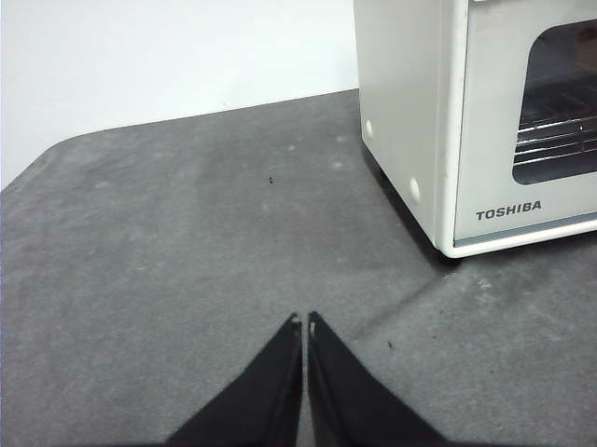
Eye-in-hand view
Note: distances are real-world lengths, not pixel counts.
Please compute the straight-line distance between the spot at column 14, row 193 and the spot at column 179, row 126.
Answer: Around 10 inches
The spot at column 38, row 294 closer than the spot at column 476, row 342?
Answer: No
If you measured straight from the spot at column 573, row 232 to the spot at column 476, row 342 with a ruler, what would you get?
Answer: Around 4 inches
